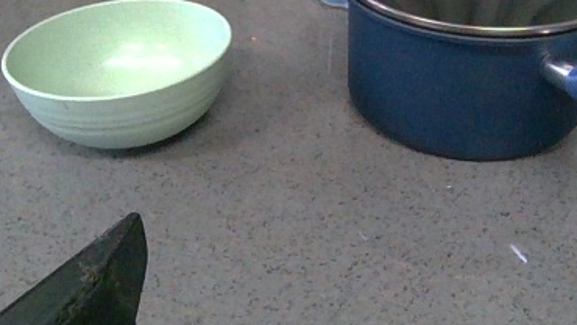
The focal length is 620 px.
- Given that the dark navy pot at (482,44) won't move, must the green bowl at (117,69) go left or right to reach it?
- right
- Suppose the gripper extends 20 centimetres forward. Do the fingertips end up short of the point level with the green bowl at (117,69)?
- yes
